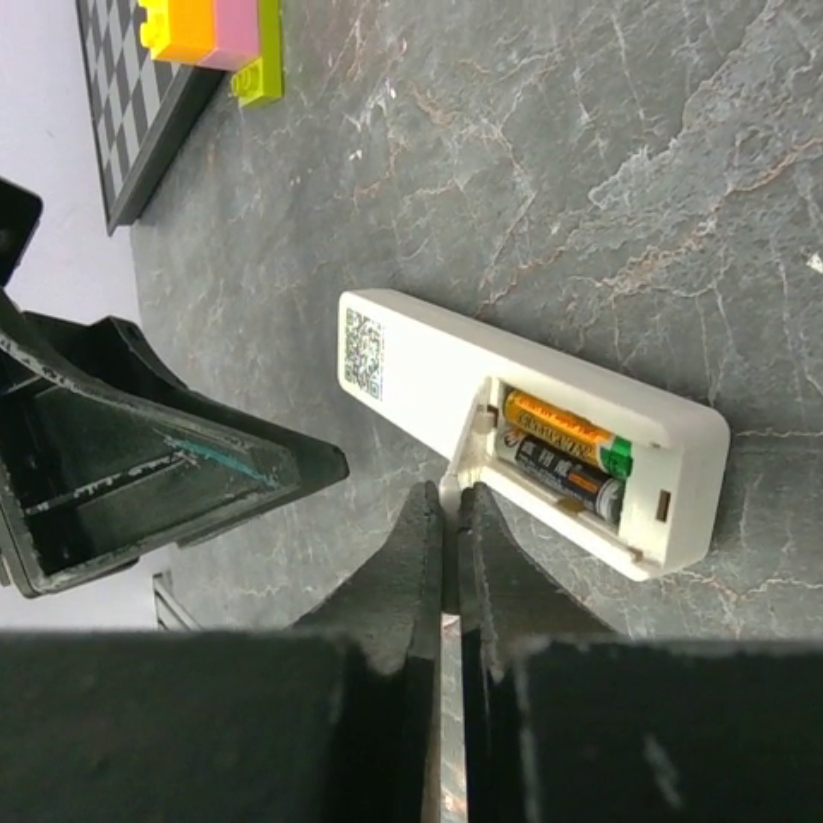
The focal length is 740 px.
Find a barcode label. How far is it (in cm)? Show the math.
Location: (362, 330)
Edges: (364, 316), (364, 390)
Size in the image = 390 - 316 = 74 px
Actual size ~ 2.4 cm
Distance from the camera = focal length * actual size / size in the image = 740 * 2.4 / 74 = 24.0 cm
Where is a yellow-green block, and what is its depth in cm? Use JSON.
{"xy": [256, 84], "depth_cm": 32.5}
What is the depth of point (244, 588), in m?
0.475
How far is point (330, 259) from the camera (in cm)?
30.6
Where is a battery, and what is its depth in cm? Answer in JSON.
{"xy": [575, 479], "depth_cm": 16.6}
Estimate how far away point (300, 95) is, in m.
0.310
